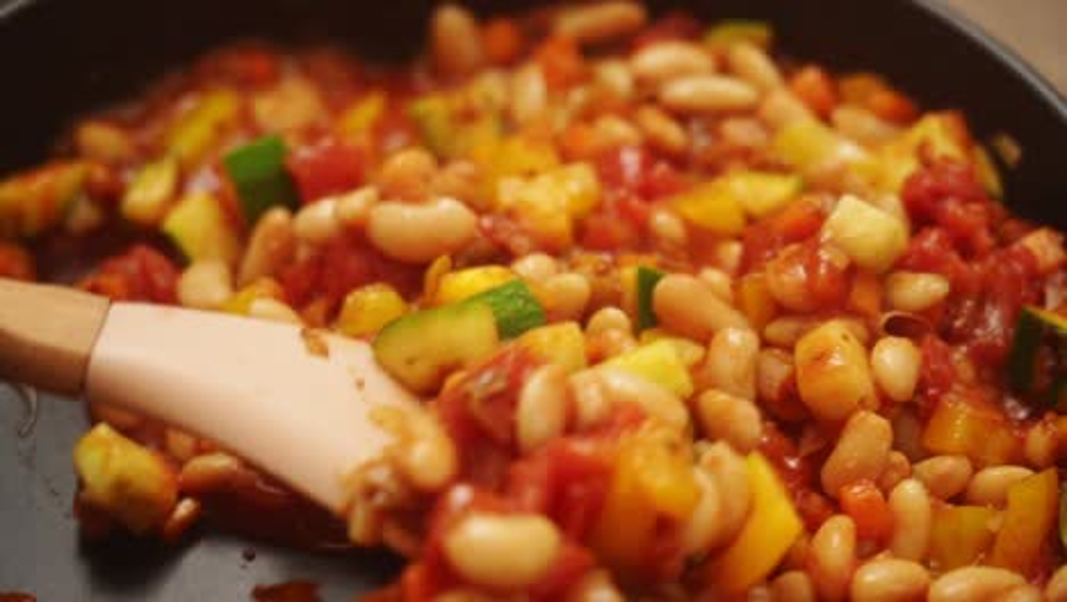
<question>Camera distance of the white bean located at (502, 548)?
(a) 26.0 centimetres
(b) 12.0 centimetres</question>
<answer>a</answer>
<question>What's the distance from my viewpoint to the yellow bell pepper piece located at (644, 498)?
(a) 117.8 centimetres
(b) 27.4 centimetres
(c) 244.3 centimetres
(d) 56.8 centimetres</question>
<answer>b</answer>
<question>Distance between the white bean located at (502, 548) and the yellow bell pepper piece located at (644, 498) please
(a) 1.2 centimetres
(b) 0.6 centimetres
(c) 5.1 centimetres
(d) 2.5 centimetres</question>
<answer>d</answer>
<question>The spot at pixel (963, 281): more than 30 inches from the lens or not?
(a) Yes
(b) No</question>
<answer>b</answer>
